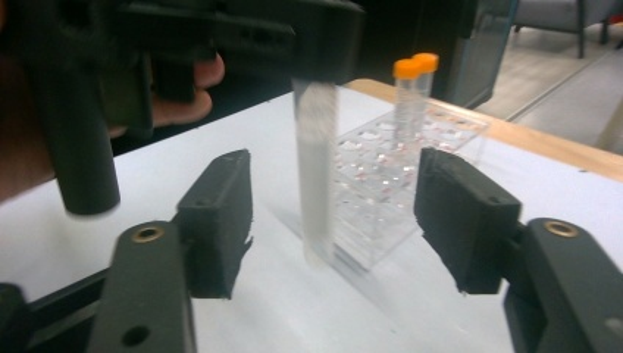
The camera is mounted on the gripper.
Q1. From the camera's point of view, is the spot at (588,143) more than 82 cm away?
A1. Yes.

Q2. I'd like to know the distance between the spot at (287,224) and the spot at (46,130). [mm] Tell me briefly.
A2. distance from the spot at (287,224) to the spot at (46,130) is roughly 196 mm

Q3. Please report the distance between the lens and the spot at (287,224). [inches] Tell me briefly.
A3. The range from the camera to the spot at (287,224) is 11.6 in.

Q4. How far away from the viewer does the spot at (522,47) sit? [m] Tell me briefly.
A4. The spot at (522,47) sits 2.913 m from the camera.

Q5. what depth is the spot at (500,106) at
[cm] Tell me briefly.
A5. The depth of the spot at (500,106) is 197.2 cm.

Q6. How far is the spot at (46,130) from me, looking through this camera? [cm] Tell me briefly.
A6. The distance from the camera to the spot at (46,130) is 13.4 cm.

